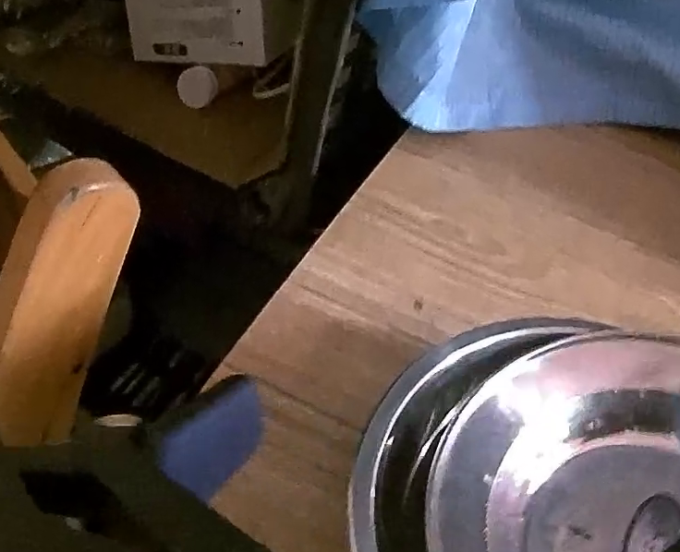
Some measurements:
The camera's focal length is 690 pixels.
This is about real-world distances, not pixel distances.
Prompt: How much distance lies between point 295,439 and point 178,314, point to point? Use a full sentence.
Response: Going straight from point 295,439 to point 178,314 covers 507 millimeters.

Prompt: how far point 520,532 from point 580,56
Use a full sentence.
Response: As the crow flies, point 520,532 to point 580,56 is 306 millimeters.

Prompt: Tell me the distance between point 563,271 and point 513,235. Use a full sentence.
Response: The segment joining point 563,271 and point 513,235 has a length of 30 millimeters.

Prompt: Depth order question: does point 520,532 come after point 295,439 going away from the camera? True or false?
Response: false

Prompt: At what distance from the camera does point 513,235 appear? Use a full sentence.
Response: Measured from the camera, point 513,235 is 321 millimeters away.

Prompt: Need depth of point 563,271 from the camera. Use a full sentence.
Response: From the viewpoint of this photo, point 563,271 is 309 millimeters away.

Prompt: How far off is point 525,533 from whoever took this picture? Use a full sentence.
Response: Point 525,533 sits 190 millimeters from the camera.

